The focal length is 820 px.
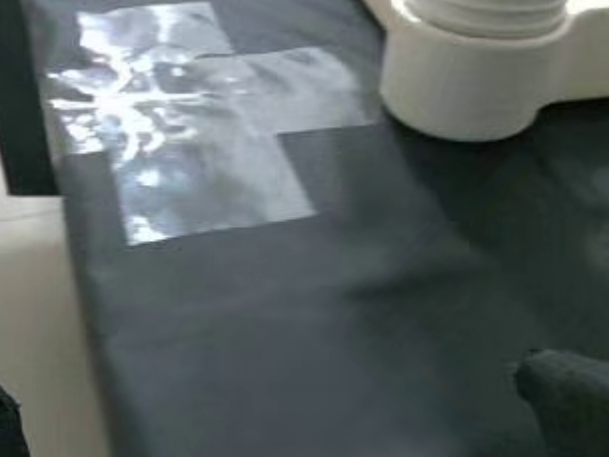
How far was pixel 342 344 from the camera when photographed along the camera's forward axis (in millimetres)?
212

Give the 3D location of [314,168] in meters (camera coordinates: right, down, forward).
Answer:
(0.003, -0.019, 0.275)

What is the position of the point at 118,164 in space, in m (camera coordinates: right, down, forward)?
(-0.062, -0.021, 0.271)

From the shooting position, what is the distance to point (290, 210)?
0.26 m

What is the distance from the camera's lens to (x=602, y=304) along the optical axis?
229 mm

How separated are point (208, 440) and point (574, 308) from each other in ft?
0.35

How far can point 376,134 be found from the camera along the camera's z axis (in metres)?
0.29

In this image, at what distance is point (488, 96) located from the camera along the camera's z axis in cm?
27.1

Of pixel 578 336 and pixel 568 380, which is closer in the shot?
pixel 568 380

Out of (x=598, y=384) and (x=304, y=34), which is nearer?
(x=598, y=384)

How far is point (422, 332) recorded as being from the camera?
217mm

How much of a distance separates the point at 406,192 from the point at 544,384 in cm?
16.6

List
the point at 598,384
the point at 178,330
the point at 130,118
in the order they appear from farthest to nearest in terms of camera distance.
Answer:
1. the point at 130,118
2. the point at 178,330
3. the point at 598,384

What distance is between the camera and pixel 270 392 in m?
0.20

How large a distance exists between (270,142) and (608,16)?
116 mm

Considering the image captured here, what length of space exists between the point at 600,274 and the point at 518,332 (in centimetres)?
3.6

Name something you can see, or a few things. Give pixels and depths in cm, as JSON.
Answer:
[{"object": "round white socket", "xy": [478, 60], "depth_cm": 26.4}]

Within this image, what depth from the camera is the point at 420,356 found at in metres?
0.21
